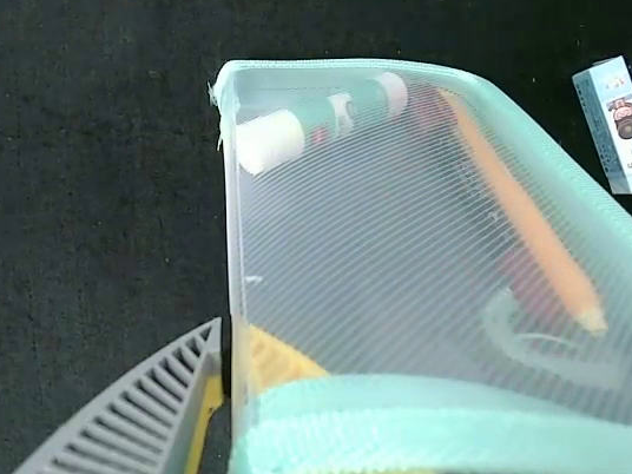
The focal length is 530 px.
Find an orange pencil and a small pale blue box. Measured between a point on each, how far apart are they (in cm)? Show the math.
Orange pencil: at (528, 228), depth ≈ 20.5 cm
Small pale blue box: at (611, 122), depth ≈ 24.1 cm
Offset across the image ≈ 7.4 cm
Depth offset = 24.1 - 20.5 = 3.6 cm
Straight-line distance = √(offset across the image² + depth offset²) = √(7.4² + 3.6²) = 8.2 cm
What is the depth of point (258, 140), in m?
0.248
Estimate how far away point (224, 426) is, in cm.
28.2
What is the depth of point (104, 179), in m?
0.276
